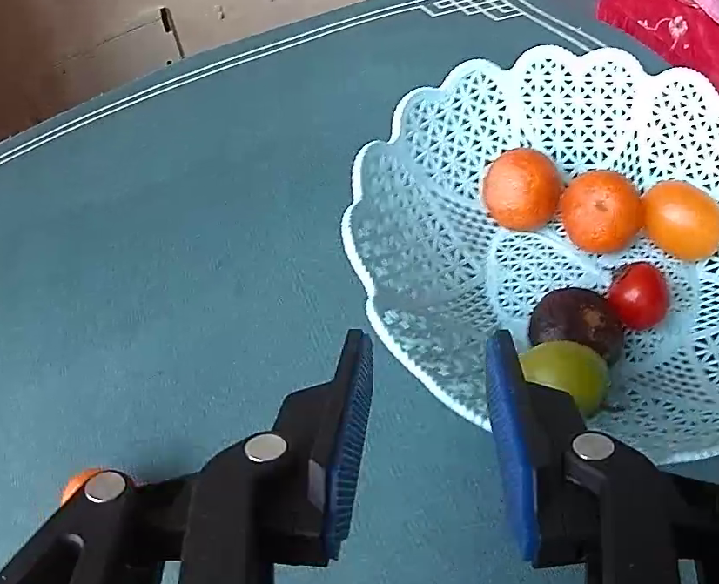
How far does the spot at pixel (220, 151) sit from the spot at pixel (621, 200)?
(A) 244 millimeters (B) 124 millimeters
(A)
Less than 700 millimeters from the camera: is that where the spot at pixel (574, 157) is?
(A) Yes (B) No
(A)
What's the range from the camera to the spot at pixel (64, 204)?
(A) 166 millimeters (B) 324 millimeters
(B)
